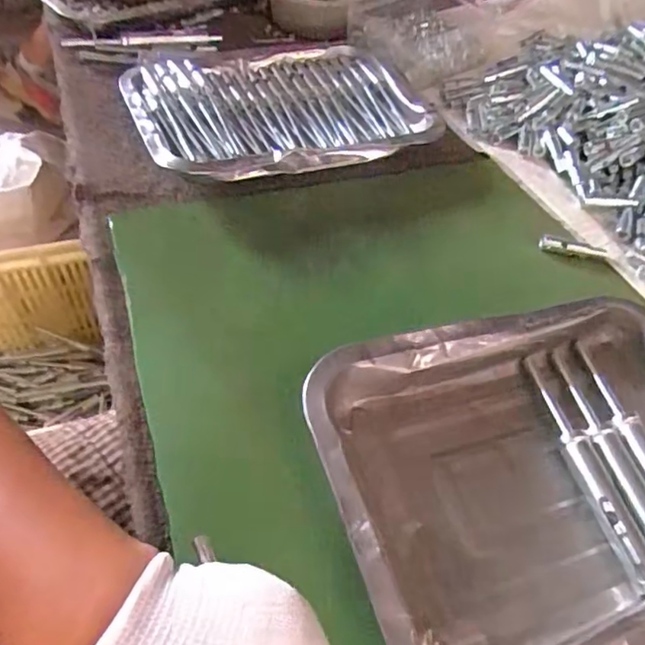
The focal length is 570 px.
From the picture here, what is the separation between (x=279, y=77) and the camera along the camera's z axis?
53.3cm

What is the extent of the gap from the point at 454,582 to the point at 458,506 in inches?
1.62

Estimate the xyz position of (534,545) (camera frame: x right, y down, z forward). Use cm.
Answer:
(11.7, 12.3, 31.3)

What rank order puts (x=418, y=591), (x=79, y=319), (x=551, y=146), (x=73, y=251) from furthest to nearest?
(x=79, y=319)
(x=73, y=251)
(x=551, y=146)
(x=418, y=591)

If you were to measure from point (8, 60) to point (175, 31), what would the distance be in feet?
3.244

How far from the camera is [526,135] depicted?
1.730ft

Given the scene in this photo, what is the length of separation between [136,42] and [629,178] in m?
0.486

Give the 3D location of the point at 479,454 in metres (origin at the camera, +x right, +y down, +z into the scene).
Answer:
(0.094, 0.079, 0.339)

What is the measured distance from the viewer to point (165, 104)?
1.585 ft

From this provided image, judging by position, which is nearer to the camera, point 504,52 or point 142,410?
point 142,410

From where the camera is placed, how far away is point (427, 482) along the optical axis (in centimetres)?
31.6

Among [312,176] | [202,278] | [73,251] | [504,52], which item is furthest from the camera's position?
[73,251]

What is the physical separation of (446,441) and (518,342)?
0.083 meters

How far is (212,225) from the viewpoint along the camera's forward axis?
0.436 meters

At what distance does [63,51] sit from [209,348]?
1.262ft

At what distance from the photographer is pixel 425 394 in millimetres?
350

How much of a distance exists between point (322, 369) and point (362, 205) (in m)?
0.192

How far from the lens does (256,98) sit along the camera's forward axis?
0.522m

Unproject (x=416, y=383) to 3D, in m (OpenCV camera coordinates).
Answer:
(0.058, 0.038, 0.350)

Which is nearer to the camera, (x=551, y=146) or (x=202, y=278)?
(x=202, y=278)

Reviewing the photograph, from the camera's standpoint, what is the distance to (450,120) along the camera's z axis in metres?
0.552

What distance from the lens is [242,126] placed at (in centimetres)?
50.3

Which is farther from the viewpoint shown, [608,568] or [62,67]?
[62,67]
